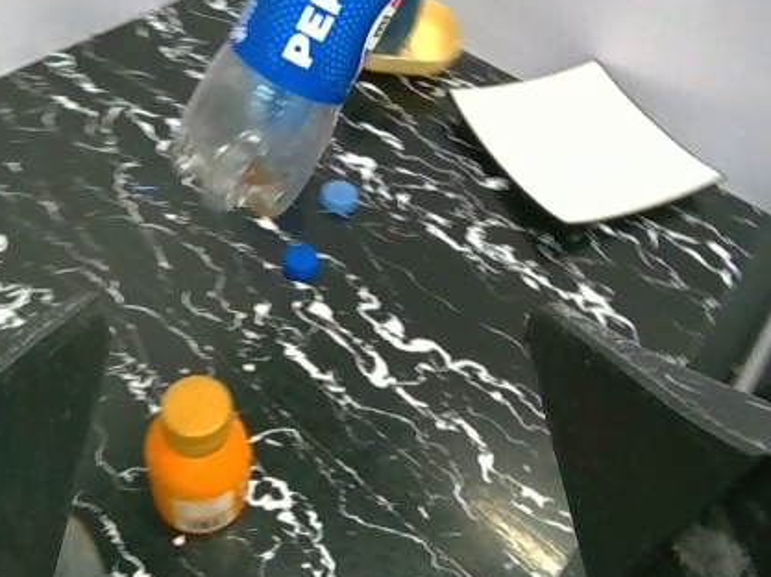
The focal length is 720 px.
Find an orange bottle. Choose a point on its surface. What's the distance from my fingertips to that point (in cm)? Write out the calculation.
Where the fingertips would meet: at (324, 315), depth ≈ 14.9 cm
Orange bottle: at (196, 441), depth ≈ 39.2 cm
Forward = object depth - fingertip depth = 39.2 - 14.9 = 24.3 cm
Right of the fingertips ≈ -7.3 cm
Down from the fingertips ≈ 10.0 cm
Total distance = sqrt(forward^2 + right^2 + down^2) = sqrt(24.3^2 + (-7.3)^2 + 10.0^2) = 27.3 cm
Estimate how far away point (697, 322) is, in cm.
63.5
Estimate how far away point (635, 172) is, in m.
0.744
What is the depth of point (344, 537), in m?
0.476
